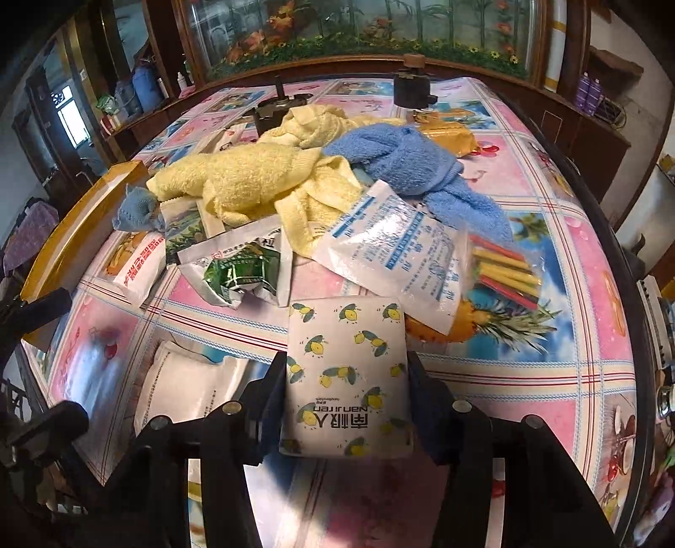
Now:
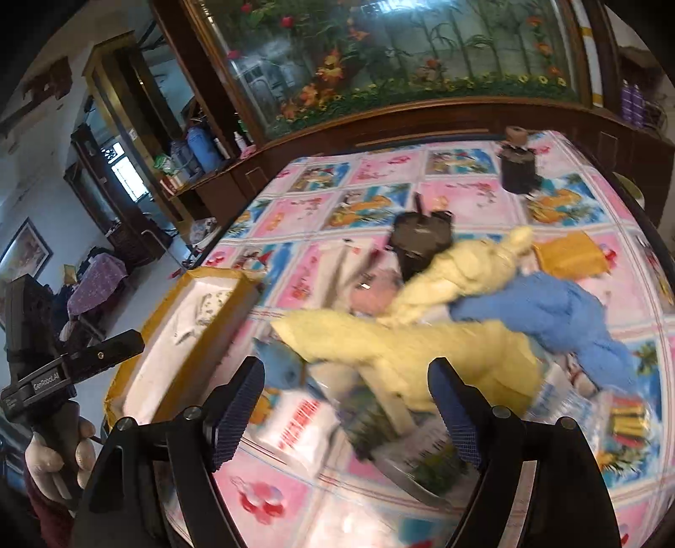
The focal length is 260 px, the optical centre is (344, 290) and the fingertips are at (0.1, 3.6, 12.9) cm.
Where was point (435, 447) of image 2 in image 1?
[235, 249]
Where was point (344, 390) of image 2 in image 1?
[178, 214]
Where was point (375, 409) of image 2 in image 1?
[196, 225]
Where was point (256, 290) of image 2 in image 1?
[149, 177]
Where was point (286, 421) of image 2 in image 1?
[135, 258]
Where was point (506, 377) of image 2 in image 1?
[320, 193]
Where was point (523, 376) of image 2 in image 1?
[340, 193]
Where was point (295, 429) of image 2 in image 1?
[139, 262]
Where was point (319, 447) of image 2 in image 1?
[152, 276]
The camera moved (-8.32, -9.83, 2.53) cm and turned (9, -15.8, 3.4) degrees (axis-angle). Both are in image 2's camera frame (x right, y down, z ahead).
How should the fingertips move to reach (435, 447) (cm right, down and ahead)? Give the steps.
Same point in image 1: (235, 249)
Lens distortion: too large to triangulate
Depth ≈ 13.8 cm
Right of the camera ≈ 5.9 cm
Down from the camera ≈ 10.1 cm
From the fingertips = (right, down, depth) - fingertips = (5.9, 10.1, 13.8) - (0.1, 3.6, 12.9) = (5.8, 6.5, 0.9) cm
If I closed now, would that point be between the fingertips? no
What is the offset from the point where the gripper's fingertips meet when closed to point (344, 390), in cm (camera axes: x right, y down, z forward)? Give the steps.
Same point in image 1: (178, 214)
Lens distortion: too large to triangulate
Depth ≈ 18.4 cm
Right of the camera ≈ 0.0 cm
Down from the camera ≈ 7.5 cm
From the fingertips = (right, down, depth) - fingertips = (0.0, 7.5, 18.4) - (0.1, 3.6, 12.9) = (-0.1, 3.9, 5.5) cm
If I closed now, would that point be between the fingertips? no
